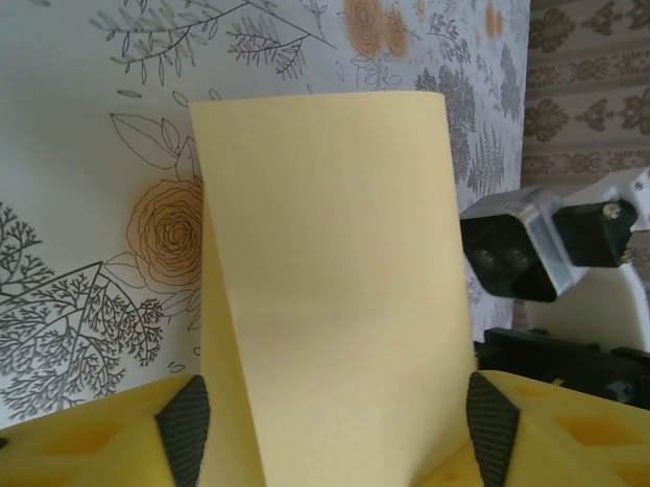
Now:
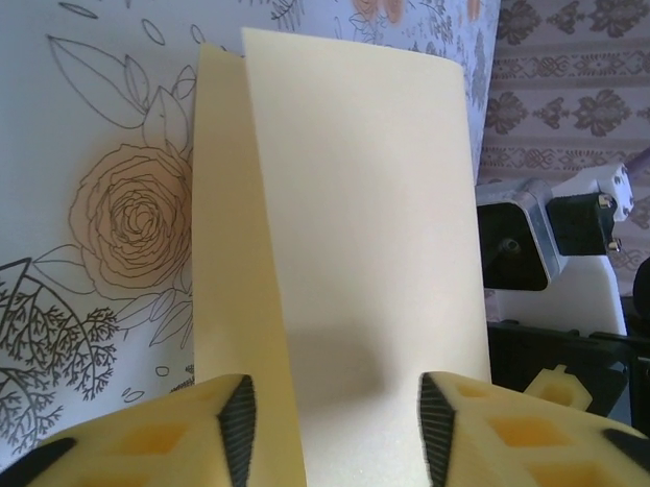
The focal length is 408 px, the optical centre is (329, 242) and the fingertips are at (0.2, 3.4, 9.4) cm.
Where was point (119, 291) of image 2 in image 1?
[163, 287]
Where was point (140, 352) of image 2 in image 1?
[181, 335]
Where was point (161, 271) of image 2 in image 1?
[194, 273]
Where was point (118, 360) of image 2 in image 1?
[164, 339]
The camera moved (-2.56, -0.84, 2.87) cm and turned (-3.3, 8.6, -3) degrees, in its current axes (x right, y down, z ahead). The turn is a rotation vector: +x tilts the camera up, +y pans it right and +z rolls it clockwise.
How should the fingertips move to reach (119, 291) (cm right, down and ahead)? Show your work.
Same point in image 1: (163, 287)
Lens distortion: small
With the camera's turn undone = (163, 287) rotated by (3.3, -8.6, 3) degrees = (86, 255)
Shift in y = 255 - 291 = -36 px
Pixels from centre = 255 - 242 = 13 px
Depth = (focal length * move down - pixels from centre * move ahead) / shift = (408 * (-0.84) - 13 * 2.87) / (-36) = (-342.72 - 37.31) / (-36) = -380.03 / (-36) = 10.6 cm
Right of the camera = (x - centre x) * depth / focal length = (119 - 329) * 10.6 / 408 = -5.5 cm
Down from the camera = (y - centre y) * depth / focal length = (291 - 242) * 10.6 / 408 = 1.3 cm
Offset = (right, down, depth) - fingertips = (-5.5, 1.3, 10.6) - (0.2, 3.4, 9.4) = (-5.7, -2.1, 1.2) cm
Would the fingertips close on that exact spot? no
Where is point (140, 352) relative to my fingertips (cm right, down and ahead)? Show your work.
Same point in image 1: (181, 335)
Lens distortion: small
With the camera's turn undone = (181, 335) rotated by (3.3, -8.6, 3) degrees = (105, 306)
Shift in y = 306 - 352 = -46 px
Pixels from centre = 306 - 242 = 64 px
Depth = (focal length * move down - pixels from centre * move ahead) / shift = (408 * (-0.84) - 64 * 2.87) / (-46) = (-342.72 - 183.68) / (-46) = -526.4 / (-46) = 11.4 cm
Right of the camera = (x - centre x) * depth / focal length = (140 - 329) * 11.4 / 408 = -5.3 cm
Down from the camera = (y - centre y) * depth / focal length = (352 - 242) * 11.4 / 408 = 3.1 cm
Offset = (right, down, depth) - fingertips = (-5.3, 3.1, 11.4) - (0.2, 3.4, 9.4) = (-5.5, -0.3, 2.0) cm
Would the fingertips close on that exact spot? no
